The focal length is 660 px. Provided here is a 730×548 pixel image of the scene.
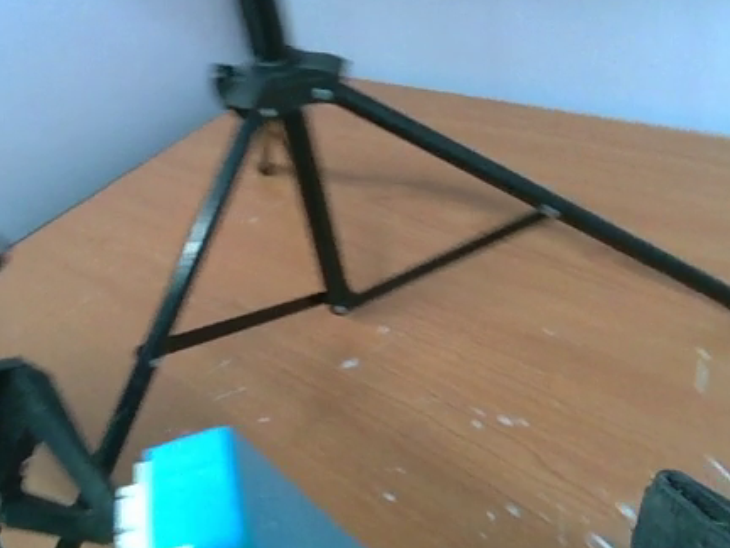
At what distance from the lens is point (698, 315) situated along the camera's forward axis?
446 mm

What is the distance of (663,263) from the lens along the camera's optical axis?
16.09 inches

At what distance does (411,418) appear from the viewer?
16.55 inches

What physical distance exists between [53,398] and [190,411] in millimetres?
194

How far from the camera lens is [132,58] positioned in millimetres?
793

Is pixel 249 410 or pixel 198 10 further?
pixel 198 10

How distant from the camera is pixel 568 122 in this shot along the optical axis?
65.9 cm

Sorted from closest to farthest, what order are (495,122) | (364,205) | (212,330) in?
(212,330) < (364,205) < (495,122)

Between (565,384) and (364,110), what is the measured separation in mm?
209

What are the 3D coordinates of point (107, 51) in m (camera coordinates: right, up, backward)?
(-0.309, 0.267, -0.765)

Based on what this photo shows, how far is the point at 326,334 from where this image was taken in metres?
0.49

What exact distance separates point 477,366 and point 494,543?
0.12 metres

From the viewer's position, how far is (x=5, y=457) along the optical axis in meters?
0.26

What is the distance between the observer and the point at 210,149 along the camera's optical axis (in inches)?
29.72

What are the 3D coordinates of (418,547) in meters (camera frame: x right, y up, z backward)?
(0.028, -0.144, -0.355)

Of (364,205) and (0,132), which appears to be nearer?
(364,205)

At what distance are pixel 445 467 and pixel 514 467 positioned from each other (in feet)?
0.13

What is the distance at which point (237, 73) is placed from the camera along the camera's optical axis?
357 mm

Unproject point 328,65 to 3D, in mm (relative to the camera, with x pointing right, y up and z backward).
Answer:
(-20, 112, -354)

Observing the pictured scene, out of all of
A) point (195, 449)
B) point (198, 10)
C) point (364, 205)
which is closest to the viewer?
point (195, 449)

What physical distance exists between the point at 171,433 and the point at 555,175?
38.8cm

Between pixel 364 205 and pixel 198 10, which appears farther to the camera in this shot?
pixel 198 10

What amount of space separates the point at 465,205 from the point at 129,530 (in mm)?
463
